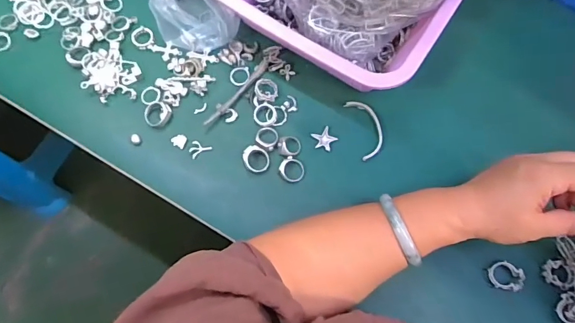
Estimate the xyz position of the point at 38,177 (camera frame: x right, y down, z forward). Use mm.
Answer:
(-611, 42, 1017)

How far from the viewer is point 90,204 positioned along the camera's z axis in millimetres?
1076

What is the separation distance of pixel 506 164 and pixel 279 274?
0.677ft

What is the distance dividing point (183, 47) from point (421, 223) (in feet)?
1.01

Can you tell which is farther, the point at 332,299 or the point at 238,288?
the point at 332,299

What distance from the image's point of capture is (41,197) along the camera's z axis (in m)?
1.08

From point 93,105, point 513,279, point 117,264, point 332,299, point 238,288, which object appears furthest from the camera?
point 117,264

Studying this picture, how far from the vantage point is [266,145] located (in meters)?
0.41

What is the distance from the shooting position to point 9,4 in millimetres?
468

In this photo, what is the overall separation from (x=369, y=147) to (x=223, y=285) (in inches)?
8.56

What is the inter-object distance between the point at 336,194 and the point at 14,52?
0.38m

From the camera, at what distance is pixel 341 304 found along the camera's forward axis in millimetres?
329

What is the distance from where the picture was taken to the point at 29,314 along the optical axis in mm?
1085

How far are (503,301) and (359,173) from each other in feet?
0.60

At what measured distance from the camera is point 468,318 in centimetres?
39.5

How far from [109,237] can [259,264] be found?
0.94m

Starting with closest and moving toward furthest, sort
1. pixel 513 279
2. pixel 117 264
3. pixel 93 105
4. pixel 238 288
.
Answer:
pixel 238 288 < pixel 513 279 < pixel 93 105 < pixel 117 264

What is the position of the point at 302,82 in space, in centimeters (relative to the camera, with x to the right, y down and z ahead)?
(1.6, -8.4, 44.2)

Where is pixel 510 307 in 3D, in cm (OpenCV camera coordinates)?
(21.2, 13.9, 38.1)

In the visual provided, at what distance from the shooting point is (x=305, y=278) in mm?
319

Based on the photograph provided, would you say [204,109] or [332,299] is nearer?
[332,299]

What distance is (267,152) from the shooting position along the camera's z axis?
41.7 centimetres
